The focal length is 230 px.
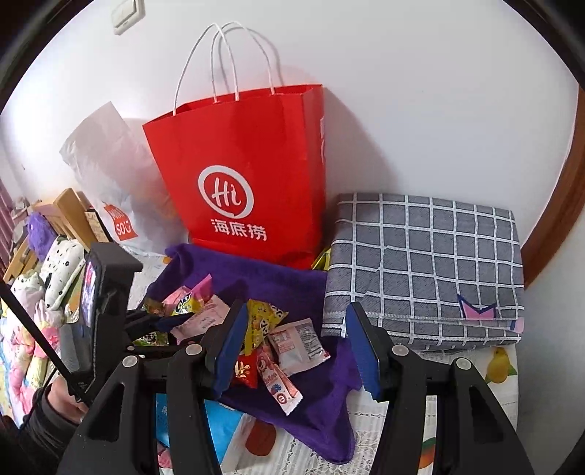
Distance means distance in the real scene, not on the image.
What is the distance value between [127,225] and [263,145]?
326 mm

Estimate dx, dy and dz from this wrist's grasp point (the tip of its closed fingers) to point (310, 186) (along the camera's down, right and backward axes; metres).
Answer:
(-0.106, 0.014, -0.119)

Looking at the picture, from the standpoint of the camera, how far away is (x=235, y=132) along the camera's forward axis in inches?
8.37

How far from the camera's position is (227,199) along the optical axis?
28.5 centimetres

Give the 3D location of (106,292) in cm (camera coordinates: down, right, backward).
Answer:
(2.9, -12.7, -10.8)

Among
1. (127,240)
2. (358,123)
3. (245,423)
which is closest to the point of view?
(245,423)

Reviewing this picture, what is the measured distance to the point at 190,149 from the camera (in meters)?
0.239

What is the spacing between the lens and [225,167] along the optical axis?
247 mm

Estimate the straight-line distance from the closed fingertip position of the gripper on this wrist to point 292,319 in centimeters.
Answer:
19.2

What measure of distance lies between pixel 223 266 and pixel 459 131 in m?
0.434

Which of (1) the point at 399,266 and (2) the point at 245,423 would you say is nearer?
(2) the point at 245,423

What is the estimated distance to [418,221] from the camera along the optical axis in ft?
1.038

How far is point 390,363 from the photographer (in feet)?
0.217

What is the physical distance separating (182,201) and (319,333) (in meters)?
0.282

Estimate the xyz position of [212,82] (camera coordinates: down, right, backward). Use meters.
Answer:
(-0.252, -0.128, -0.256)

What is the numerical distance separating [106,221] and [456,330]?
0.687 meters

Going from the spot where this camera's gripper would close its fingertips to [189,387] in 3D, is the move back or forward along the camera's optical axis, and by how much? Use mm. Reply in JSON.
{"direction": "back", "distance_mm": 76}

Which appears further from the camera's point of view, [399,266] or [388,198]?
[388,198]

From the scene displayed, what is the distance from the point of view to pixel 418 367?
6.1cm

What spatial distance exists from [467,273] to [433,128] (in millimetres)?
221

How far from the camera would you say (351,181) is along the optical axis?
34.8 cm

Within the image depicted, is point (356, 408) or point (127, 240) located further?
point (127, 240)

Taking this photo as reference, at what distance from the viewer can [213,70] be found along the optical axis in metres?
0.240

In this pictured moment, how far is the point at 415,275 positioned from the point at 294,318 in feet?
0.599

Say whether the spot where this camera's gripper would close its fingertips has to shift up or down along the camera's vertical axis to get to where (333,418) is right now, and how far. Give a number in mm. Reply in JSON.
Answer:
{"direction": "down", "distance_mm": 145}

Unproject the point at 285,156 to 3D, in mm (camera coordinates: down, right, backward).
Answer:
(-97, -12, -224)

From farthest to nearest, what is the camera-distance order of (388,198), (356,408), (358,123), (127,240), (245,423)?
(127,240), (388,198), (358,123), (356,408), (245,423)
